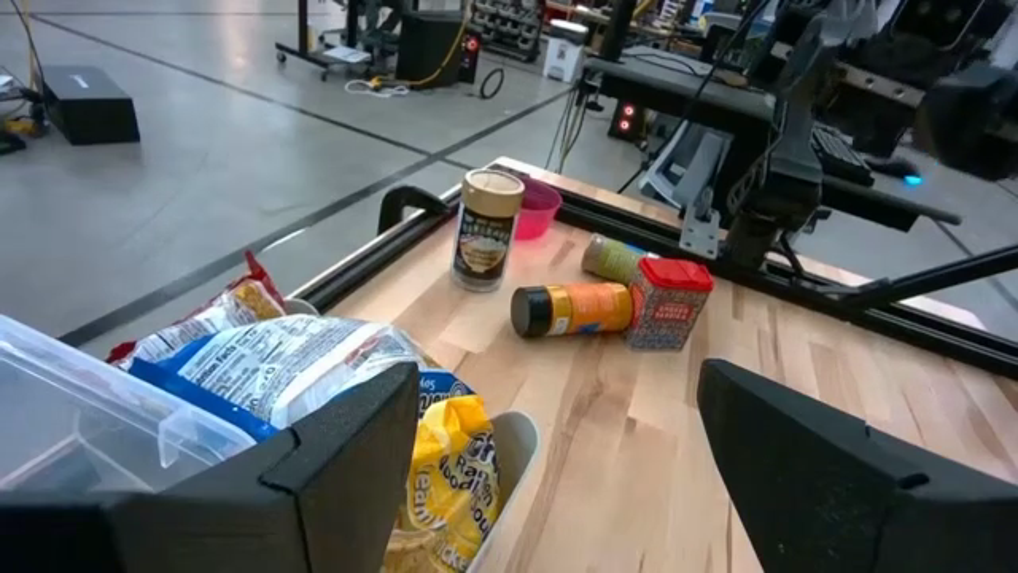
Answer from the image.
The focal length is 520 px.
Checking: how far is the tan jar located at (x=489, y=226) from the snack bags located at (x=295, y=374)? 27.9 cm
Looking at the tan jar, how wide is it? 5.4 cm
Farther one, the snack bags or the tan jar? the tan jar
The tan jar: how long? 12.0 cm
